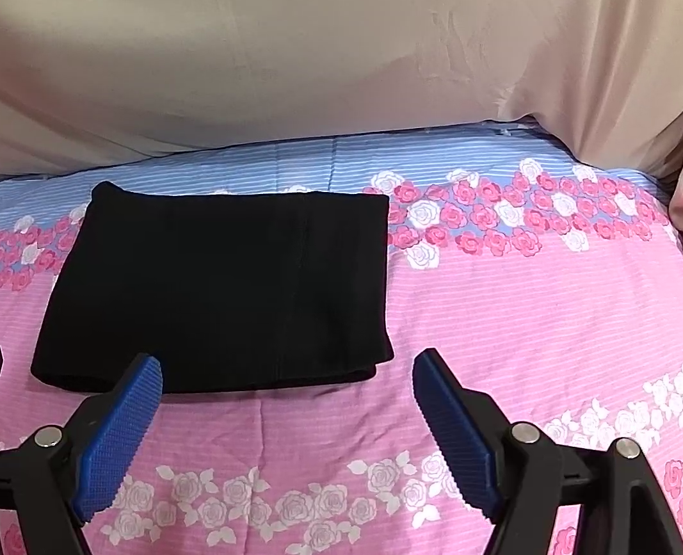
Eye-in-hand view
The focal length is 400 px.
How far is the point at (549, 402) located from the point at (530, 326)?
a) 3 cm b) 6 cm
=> b)
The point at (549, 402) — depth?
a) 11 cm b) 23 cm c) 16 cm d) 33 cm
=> b)
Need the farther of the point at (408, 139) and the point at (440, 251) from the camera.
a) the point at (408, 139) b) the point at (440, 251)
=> a)
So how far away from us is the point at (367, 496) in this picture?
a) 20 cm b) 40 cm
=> a)
